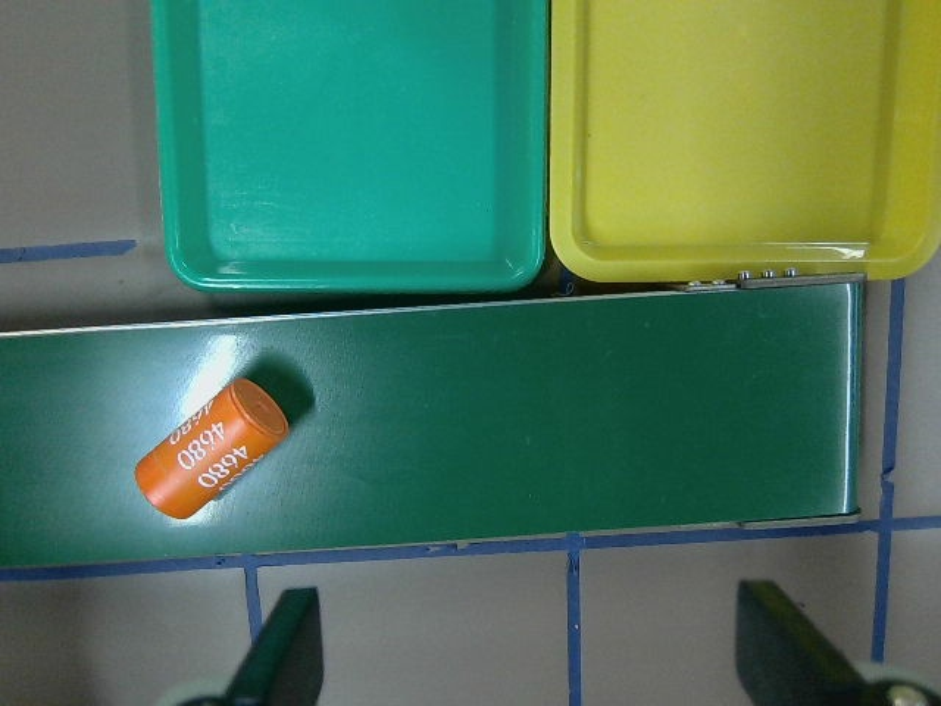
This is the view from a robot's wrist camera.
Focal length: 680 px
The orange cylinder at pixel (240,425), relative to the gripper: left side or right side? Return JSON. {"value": "left"}
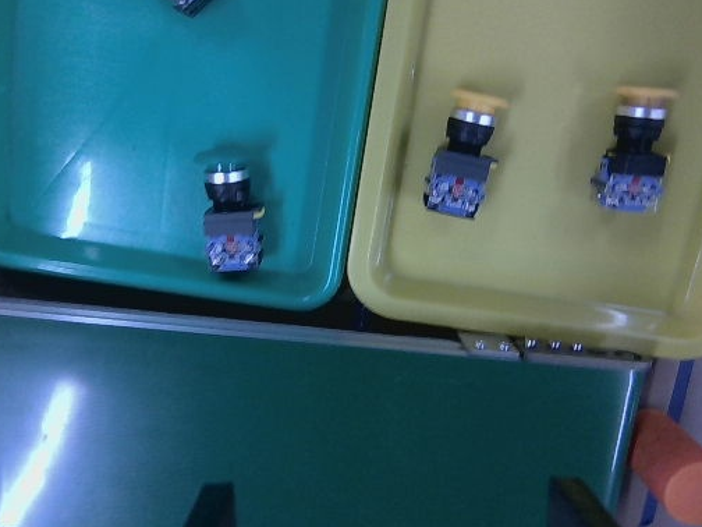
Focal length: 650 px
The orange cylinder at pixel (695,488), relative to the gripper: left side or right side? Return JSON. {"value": "right"}
